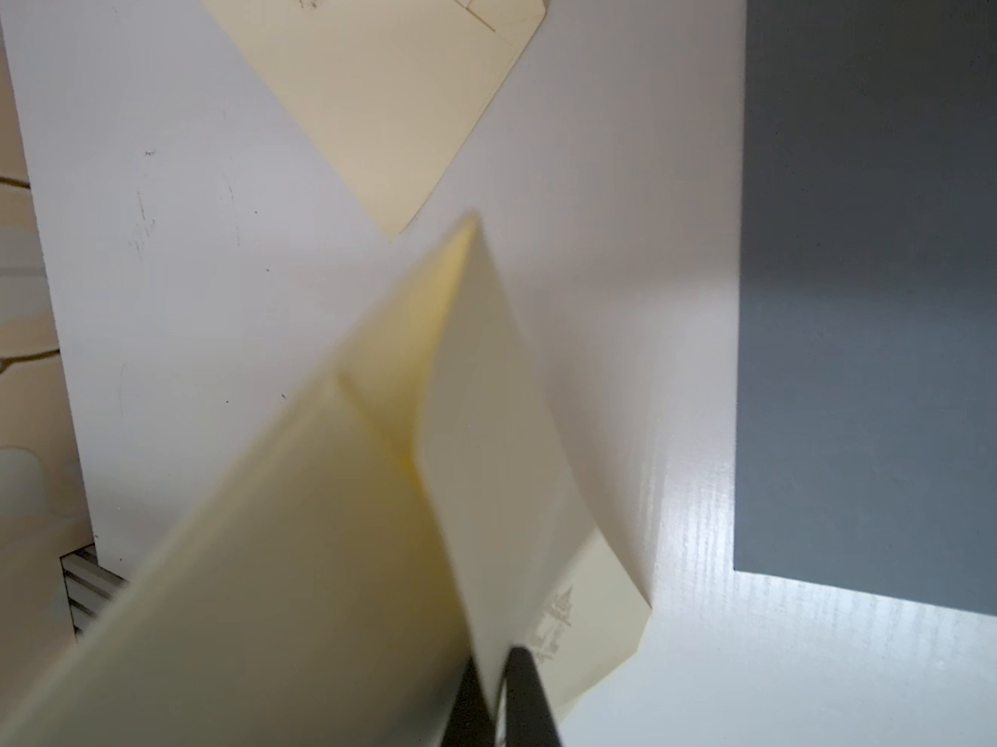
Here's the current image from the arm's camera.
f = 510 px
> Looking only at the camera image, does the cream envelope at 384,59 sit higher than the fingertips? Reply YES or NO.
YES
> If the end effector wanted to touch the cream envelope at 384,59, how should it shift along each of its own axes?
52 millimetres to the left; 112 millimetres up; 205 millimetres forward
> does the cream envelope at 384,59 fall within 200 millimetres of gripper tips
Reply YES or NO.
NO
